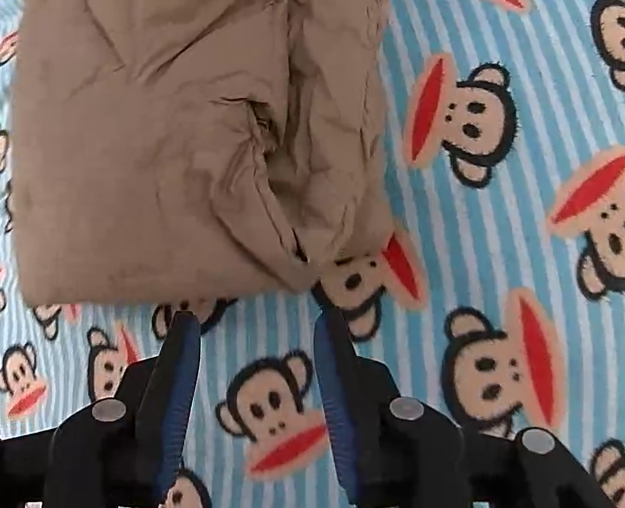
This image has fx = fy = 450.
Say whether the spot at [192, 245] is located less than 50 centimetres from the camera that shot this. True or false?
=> True
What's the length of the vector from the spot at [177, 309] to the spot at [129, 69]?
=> About 16.6 centimetres
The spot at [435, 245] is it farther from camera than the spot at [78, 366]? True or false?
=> False
